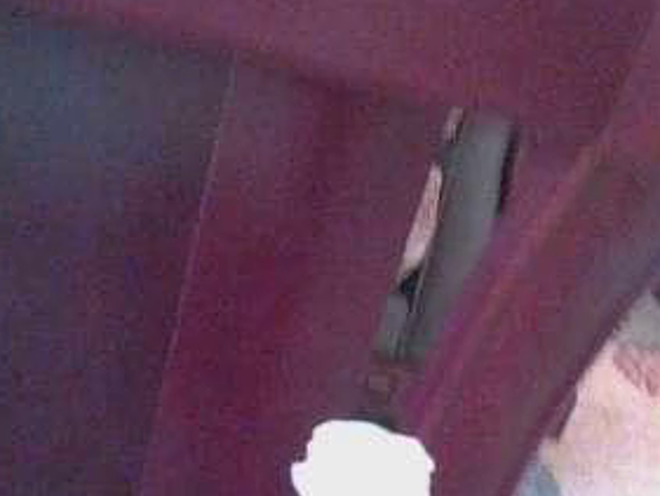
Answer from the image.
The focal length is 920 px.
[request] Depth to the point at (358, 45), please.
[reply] 31.7 centimeters
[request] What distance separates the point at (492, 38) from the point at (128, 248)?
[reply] 50.3 centimeters
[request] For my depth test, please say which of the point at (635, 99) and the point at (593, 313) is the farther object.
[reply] the point at (593, 313)
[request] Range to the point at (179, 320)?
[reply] 79.7 centimeters
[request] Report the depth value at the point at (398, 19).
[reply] 31.4 centimeters
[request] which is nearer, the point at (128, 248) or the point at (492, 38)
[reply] the point at (492, 38)
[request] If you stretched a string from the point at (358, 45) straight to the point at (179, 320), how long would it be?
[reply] 51.7 centimeters
